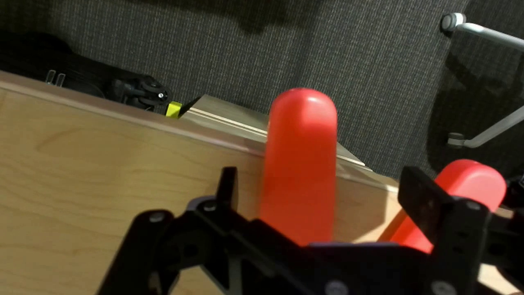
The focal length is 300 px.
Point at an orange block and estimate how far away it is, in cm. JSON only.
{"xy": [301, 171], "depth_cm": 15.9}
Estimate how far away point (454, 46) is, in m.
0.951
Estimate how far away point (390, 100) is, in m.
0.984
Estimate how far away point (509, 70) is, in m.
0.979
